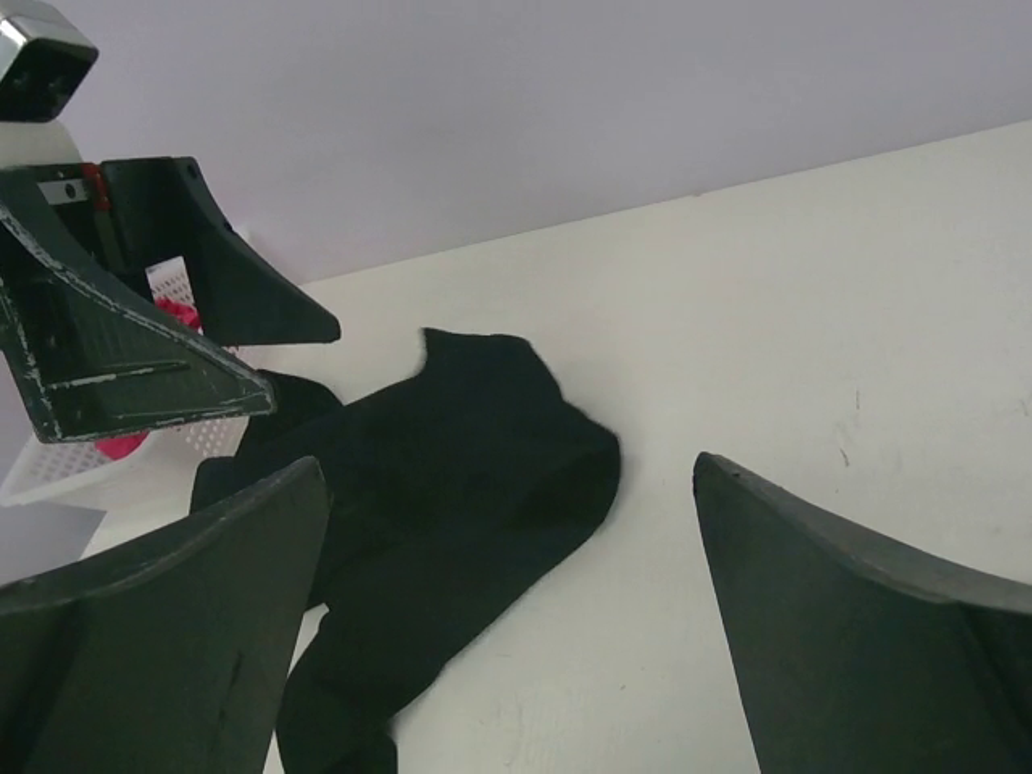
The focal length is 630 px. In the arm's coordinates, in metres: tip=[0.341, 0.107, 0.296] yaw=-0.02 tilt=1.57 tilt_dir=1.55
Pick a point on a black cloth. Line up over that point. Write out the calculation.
Black cloth: pixel (468, 476)
Going straight down, the gripper lands at: (746, 715)
Gap right in the image ≈ -0.169 m
Gap up in the image ≈ 0.185 m
Image right, in the arm's axes = (cos(yaw), sin(yaw)) = (cos(-0.02), sin(-0.02)) = (1.000, -0.020)
Image up, in the arm's axes = (-sin(yaw), cos(yaw)) = (0.020, 1.000)
Move = gap right × image right + gap up × image up = -0.169 × (1.000, -0.020) + 0.185 × (0.020, 1.000) = (-0.165, 0.188) m
Target = tip + move = (0.341, 0.107) + (-0.165, 0.188) = (0.176, 0.295) m
Distance to move = √((-0.165)² + 0.188²) = 0.250 m
Lined up already (within 0.02 m)? 0.250 ≥ 0.02, so no
